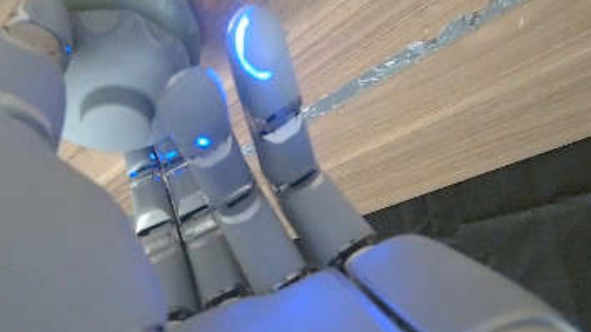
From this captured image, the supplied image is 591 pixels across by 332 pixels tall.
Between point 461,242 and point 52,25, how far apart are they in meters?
0.47

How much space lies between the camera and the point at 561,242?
1.413 feet

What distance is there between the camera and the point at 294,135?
11.5 cm

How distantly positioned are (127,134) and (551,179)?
45.6 cm

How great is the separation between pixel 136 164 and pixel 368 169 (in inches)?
12.30

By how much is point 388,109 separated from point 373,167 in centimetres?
9.9

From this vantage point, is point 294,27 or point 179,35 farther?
point 294,27

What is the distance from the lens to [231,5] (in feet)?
0.70

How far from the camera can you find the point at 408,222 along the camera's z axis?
507 millimetres

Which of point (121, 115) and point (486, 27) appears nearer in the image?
point (121, 115)

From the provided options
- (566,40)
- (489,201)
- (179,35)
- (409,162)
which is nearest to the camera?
(179,35)

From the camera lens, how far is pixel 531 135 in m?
0.42

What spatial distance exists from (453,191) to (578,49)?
0.21 metres

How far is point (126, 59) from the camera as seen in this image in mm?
117

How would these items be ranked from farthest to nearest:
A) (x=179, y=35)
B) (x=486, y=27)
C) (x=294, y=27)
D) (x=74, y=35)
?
(x=486, y=27) → (x=294, y=27) → (x=179, y=35) → (x=74, y=35)

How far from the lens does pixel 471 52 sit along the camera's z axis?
296 mm

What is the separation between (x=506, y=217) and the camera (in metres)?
0.46

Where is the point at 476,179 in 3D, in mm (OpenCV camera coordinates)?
(203, 18, 489)

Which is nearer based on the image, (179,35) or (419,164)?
(179,35)

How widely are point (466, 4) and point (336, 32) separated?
0.245ft

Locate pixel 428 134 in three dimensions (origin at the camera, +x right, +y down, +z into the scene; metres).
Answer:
(0.117, -0.024, 0.383)

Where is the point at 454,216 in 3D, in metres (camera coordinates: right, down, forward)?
(0.181, 0.058, 0.487)

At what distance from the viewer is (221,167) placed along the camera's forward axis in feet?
0.37
